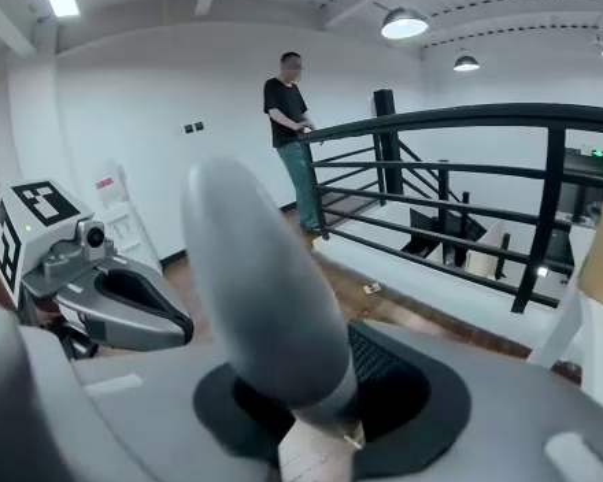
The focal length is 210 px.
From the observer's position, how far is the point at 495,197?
3.692 meters

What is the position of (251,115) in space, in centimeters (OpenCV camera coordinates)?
(-67.6, -154.9, 234.0)

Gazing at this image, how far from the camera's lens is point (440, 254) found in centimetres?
341.3

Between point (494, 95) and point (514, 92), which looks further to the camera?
point (494, 95)

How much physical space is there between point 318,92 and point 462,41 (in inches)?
173.10

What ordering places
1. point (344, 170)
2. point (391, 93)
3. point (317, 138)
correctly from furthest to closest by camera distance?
point (344, 170) → point (391, 93) → point (317, 138)

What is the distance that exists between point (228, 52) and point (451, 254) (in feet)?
17.949

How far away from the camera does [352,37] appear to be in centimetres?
254.6

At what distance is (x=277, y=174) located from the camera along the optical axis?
278.4 centimetres

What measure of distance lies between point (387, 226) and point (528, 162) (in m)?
5.336

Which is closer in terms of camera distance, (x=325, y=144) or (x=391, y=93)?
(x=391, y=93)

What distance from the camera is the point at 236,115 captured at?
7.399ft

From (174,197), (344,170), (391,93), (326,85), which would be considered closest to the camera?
(391,93)

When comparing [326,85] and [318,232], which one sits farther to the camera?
[326,85]

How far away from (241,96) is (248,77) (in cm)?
27.4

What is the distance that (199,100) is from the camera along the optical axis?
1984mm

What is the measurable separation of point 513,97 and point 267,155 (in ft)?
18.320

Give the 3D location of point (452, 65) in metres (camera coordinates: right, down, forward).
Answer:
(3.674, -4.450, 3.232)

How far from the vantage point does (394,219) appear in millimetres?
2153

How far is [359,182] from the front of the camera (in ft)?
11.781

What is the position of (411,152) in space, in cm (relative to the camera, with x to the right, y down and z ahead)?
(134.6, -109.2, 217.3)

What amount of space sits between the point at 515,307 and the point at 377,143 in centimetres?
179.9

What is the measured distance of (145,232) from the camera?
6.974 feet
